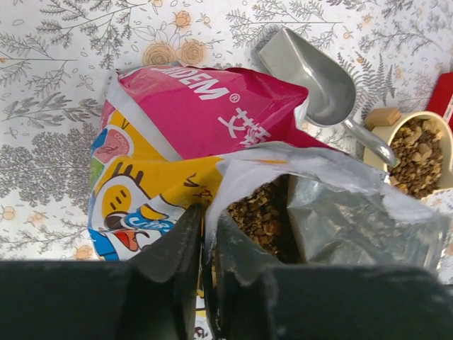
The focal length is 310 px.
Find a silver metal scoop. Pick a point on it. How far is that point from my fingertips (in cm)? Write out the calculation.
Where the fingertips would meet: at (206, 211), depth ≈ 14.9 cm
Silver metal scoop: at (296, 63), depth ≈ 40.3 cm
Ahead = object depth - fingertip depth = 40.3 - 14.9 = 25.4 cm
Right of the fingertips ≈ 11.5 cm
Down from the fingertips ≈ -16.5 cm
Straight-line distance = sqrt(ahead^2 + right^2 + down^2) = sqrt(25.4^2 + 11.5^2 + (-16.5)^2) = 32.4 cm
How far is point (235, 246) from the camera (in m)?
0.093
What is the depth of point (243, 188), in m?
0.127
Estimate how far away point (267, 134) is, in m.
0.172
